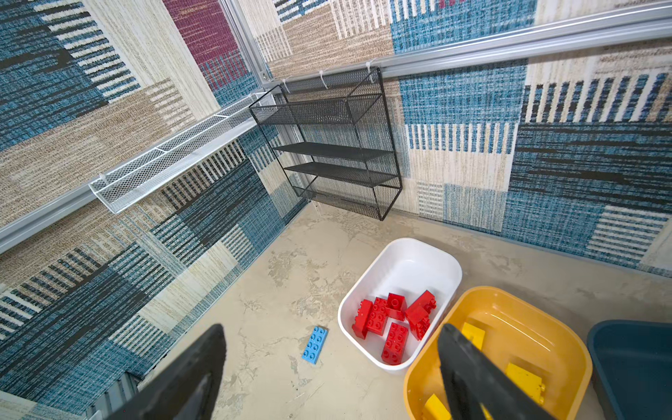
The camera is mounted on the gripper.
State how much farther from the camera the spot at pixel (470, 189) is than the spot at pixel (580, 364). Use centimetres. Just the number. 23.4
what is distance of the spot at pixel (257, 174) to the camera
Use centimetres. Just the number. 78.1
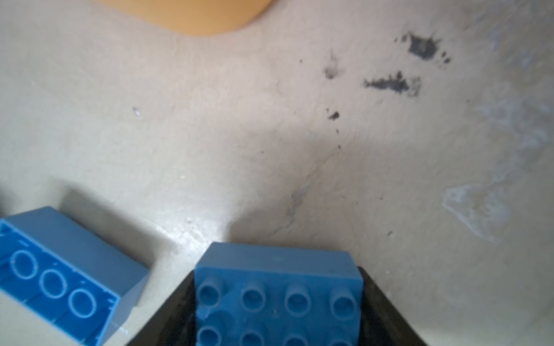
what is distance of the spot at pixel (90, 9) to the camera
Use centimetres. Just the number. 10.1
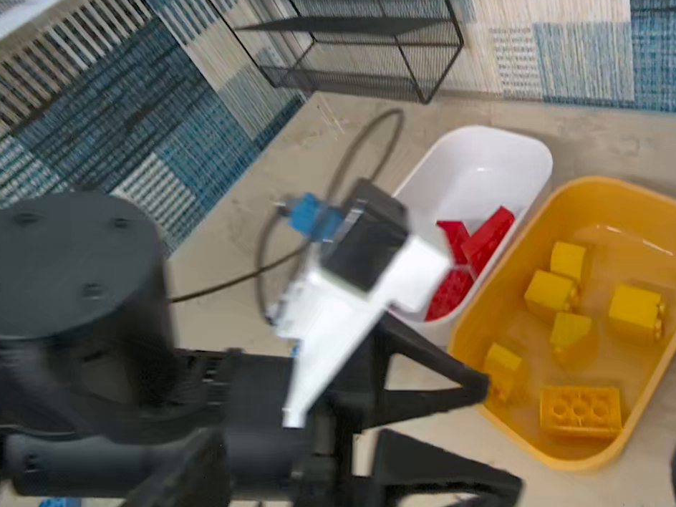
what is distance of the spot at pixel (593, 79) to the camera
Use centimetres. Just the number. 57.2
